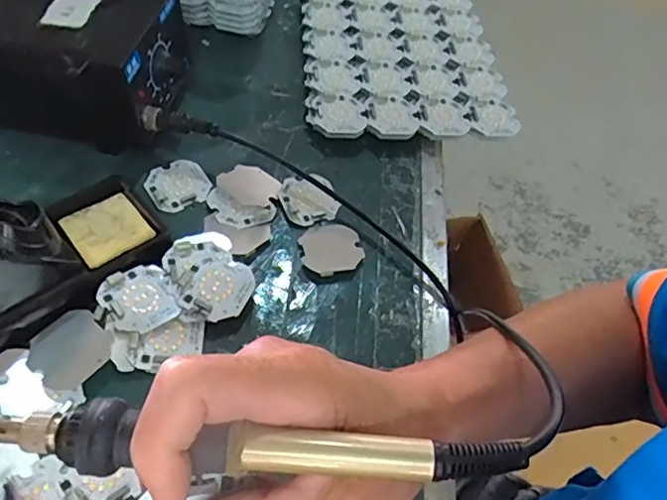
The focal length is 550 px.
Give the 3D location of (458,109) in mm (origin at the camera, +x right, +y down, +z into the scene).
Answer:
(114, -129, 506)

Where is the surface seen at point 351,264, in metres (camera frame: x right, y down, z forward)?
(0.014, 0.011, 0.413)

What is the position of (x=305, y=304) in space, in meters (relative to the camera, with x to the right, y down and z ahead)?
(-0.020, 0.038, 0.390)

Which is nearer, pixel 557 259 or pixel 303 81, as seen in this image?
pixel 303 81

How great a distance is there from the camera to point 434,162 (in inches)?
19.25

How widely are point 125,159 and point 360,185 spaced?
0.634 ft

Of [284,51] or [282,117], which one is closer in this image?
[282,117]

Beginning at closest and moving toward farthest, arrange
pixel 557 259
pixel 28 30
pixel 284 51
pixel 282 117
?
pixel 28 30 < pixel 282 117 < pixel 284 51 < pixel 557 259

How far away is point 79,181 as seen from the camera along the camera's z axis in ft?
1.412

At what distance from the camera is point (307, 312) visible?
1.271 feet

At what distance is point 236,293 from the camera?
0.380m

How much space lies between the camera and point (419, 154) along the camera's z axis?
19.48 inches

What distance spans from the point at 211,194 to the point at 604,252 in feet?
4.300

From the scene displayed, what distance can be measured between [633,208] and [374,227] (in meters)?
1.388

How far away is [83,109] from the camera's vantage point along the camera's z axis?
0.423 m

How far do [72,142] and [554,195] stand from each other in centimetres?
135.4

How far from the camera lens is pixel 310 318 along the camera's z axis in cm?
38.6

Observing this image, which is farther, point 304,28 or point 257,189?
point 304,28

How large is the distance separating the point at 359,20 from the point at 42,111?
313 millimetres

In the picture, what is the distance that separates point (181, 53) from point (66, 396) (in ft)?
0.961

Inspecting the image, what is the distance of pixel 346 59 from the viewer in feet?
1.728

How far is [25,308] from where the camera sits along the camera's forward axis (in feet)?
1.150

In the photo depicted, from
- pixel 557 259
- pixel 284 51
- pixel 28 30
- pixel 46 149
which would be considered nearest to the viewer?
pixel 28 30
